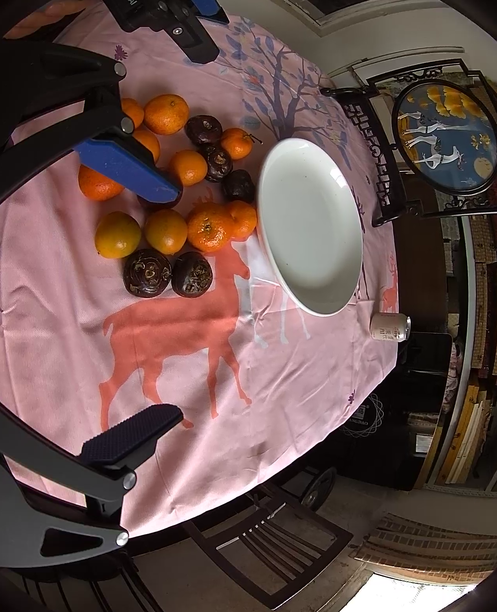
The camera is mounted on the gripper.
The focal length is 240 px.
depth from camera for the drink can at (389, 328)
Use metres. 0.470 m
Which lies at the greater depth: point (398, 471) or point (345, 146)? point (398, 471)
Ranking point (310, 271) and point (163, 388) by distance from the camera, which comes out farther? point (310, 271)
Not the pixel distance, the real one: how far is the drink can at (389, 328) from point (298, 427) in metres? 0.308 m
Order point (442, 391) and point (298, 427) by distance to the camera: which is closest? point (298, 427)
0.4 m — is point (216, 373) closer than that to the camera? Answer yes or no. yes
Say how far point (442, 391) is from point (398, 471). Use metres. 0.547 m
